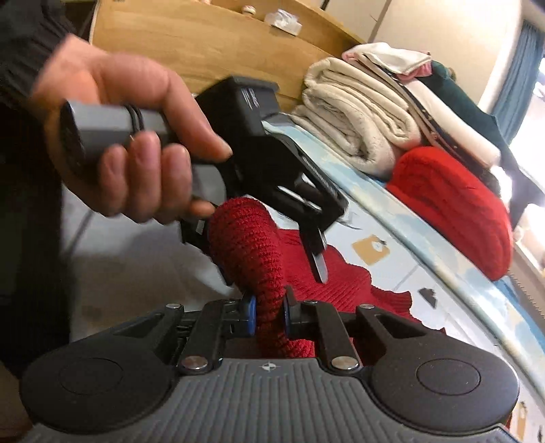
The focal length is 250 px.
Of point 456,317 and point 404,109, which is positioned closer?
point 456,317

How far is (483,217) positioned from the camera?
620 millimetres

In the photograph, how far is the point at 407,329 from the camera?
74 millimetres

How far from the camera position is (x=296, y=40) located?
942 mm

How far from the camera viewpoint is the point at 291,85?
1.11m

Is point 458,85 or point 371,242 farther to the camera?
point 458,85

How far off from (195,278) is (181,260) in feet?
0.11

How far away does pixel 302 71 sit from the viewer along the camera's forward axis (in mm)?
1079

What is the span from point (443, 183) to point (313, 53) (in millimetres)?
869

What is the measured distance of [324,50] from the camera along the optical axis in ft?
3.51

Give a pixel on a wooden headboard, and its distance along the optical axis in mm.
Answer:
(204,37), 745 mm

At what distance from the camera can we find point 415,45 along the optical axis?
3.461 ft

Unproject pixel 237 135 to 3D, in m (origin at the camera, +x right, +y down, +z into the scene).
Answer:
(-0.024, -0.067, 0.170)

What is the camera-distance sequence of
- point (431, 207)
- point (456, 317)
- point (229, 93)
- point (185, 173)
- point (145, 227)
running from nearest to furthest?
point (185, 173) → point (229, 93) → point (145, 227) → point (456, 317) → point (431, 207)

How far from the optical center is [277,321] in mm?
115

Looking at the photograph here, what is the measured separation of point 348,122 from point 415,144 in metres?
0.29

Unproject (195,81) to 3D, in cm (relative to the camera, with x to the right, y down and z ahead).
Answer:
(-30.1, -59.6, 86.2)

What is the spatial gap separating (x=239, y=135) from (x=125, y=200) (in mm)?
88

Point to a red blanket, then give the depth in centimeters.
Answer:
[450, 201], 70.4 centimeters
